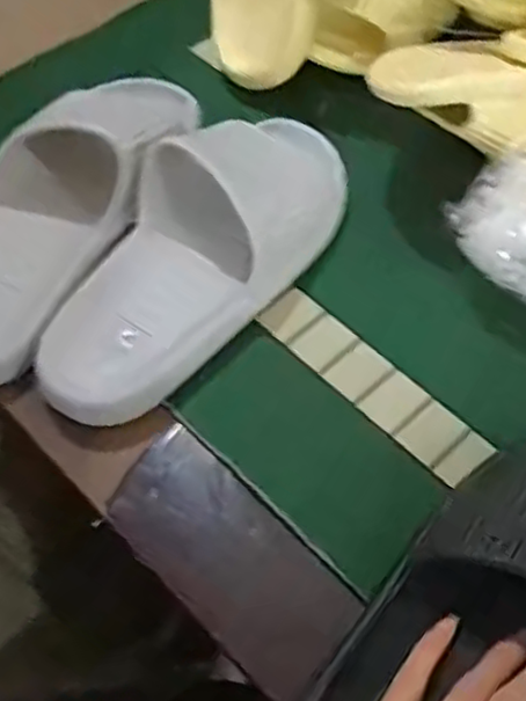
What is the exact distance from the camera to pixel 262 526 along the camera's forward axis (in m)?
0.430

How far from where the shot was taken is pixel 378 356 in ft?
1.621

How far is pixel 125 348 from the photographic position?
18.70 inches

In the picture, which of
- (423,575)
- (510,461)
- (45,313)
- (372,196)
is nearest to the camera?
(423,575)

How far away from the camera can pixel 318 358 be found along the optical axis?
1.611ft

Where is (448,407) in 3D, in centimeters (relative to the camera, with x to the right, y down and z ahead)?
(11.6, 3.7, 46.8)

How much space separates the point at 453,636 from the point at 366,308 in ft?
0.741

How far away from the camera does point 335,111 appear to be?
0.619m

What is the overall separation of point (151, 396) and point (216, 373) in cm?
4.4

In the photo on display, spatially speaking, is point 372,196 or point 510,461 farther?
point 372,196

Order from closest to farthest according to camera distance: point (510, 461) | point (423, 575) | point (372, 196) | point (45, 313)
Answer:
1. point (423, 575)
2. point (510, 461)
3. point (45, 313)
4. point (372, 196)

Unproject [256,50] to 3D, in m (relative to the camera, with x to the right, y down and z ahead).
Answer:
(-0.004, -0.240, 0.637)

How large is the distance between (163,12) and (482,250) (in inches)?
14.96

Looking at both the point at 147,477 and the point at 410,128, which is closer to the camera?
the point at 147,477

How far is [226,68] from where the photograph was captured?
656mm

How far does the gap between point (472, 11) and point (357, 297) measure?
0.283m

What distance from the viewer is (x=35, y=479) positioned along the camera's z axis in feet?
1.783

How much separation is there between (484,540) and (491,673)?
0.073 metres

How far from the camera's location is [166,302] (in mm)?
492

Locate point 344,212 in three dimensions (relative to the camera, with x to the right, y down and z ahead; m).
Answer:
(0.060, -0.097, 0.555)

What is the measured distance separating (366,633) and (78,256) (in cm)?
30.4

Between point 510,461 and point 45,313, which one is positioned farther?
point 45,313

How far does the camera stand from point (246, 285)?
0.493 m
